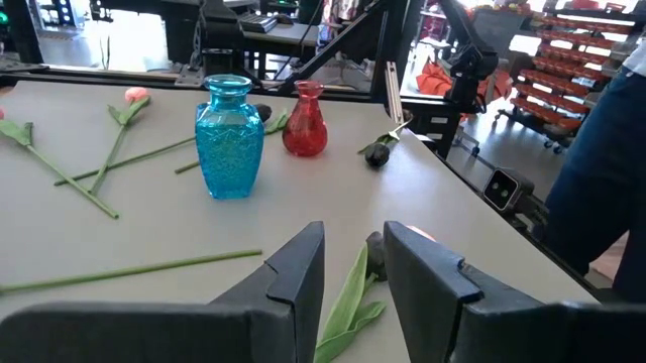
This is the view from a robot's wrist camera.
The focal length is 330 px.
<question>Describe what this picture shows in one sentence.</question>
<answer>A gripper with two dark fingers reaches over a pale table holding two vases and several scattered artificial flowers, with a cluttered workspace behind.</answer>
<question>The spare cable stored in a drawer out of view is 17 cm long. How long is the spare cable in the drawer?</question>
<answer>The spare cable is 17 cm long.</answer>
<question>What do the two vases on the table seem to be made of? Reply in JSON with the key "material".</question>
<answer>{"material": "glass"}</answer>
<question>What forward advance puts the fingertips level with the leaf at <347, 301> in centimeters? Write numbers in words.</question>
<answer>Ten centimetres.</answer>
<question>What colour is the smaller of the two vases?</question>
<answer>The smaller vase is red.</answer>
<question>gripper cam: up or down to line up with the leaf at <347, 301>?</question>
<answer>Down.</answer>
